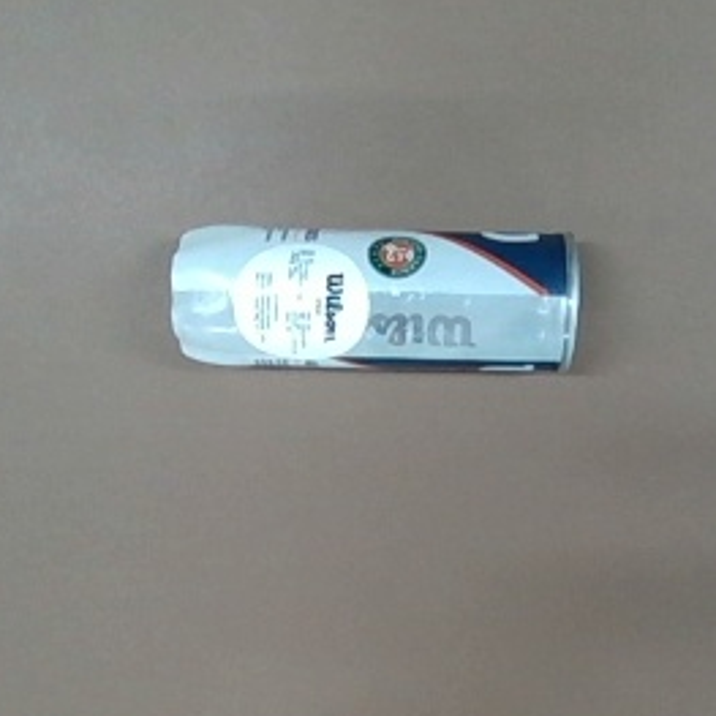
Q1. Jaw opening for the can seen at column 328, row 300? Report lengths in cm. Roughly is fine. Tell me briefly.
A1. Edge to edge, the can seen at column 328, row 300 spans 7 cm.

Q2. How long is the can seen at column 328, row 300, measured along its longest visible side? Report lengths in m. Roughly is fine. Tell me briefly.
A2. Taking its longest dimension, the can seen at column 328, row 300 measures about 0.21 m.

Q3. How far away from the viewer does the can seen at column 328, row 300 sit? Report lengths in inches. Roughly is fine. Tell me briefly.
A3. The camera is separated from the can seen at column 328, row 300 by 21 in.

